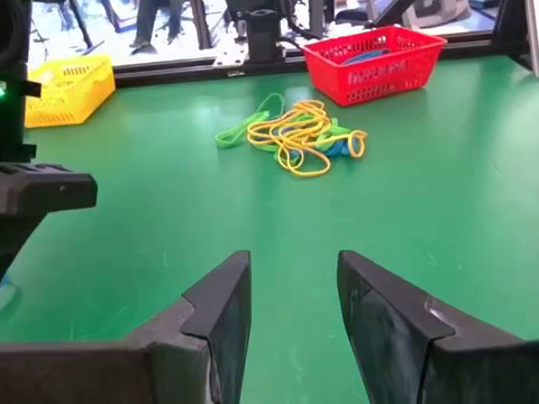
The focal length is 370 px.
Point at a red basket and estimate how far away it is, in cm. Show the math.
Location: (358, 82)
Edges: (310, 78), (440, 50)
Size in the image = √((440 − 310)² + (78 − 50)²) = 133 px
Physical size ≈ 16.1 cm
Depth = focal length × physical size ÷ size in the image = 370 × 16.1 ÷ 133 = 44.8 cm
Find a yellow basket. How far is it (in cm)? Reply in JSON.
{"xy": [73, 101], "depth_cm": 48.2}
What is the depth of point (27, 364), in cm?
3.5
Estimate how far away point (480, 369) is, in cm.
4.7
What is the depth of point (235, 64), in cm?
57.9
